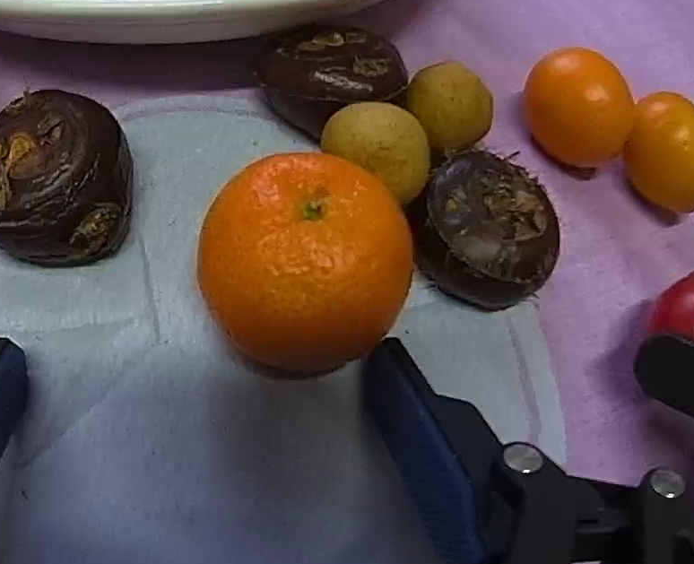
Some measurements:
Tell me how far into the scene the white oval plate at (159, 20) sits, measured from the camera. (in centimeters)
11.8 centimeters

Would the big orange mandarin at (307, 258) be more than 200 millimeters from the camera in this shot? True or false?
False

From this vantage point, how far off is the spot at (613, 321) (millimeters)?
152 millimeters

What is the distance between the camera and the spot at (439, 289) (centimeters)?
14.0 centimeters

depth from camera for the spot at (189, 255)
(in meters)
0.130 meters

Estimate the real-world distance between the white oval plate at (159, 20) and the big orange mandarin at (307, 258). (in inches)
2.9 inches

